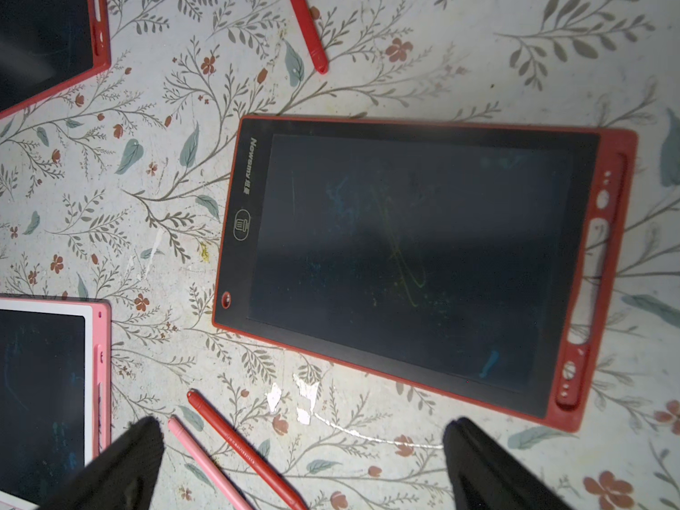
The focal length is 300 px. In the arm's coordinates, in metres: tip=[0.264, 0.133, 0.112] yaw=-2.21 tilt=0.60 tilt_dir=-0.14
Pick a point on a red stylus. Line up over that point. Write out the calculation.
Red stylus: pixel (249, 458)
Where the gripper would land: (359, 358)
Gap right in the image ≈ -0.078 m
Gap up in the image ≈ -0.071 m
Image right, in the arm's axes = (cos(yaw), sin(yaw)) = (cos(-2.21), sin(-2.21)) = (-0.597, -0.803)
Image up, in the arm's axes = (-sin(yaw), cos(yaw)) = (0.803, -0.597)
Move = gap right · image right + gap up · image up = -0.078 · (-0.597, -0.803) + (-0.071) · (0.803, -0.597) = (-0.010, 0.105) m
Goal = tip + move = (0.264, 0.133) + (-0.010, 0.105) = (0.254, 0.238) m
Distance to move = √((-0.010)² + 0.105²) = 0.105 m
Lined up before the move (within 0.02 m)? 0.105 ≥ 0.02, so no
